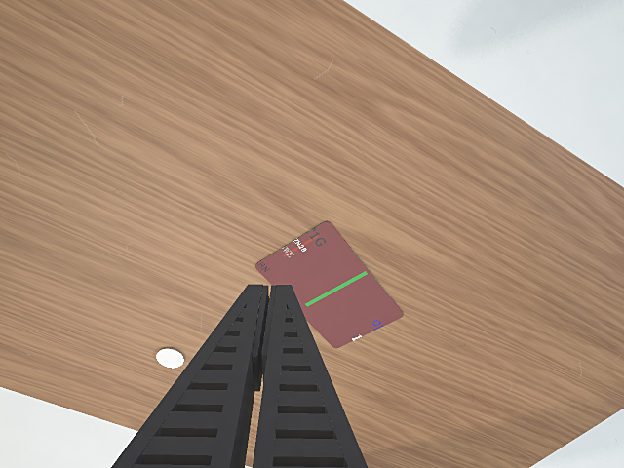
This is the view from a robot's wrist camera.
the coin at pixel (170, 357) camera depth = 28.0 centimeters
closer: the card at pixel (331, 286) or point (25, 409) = the card at pixel (331, 286)
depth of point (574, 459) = 33.7 centimeters
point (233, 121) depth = 19.5 centimeters
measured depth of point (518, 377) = 28.6 centimeters
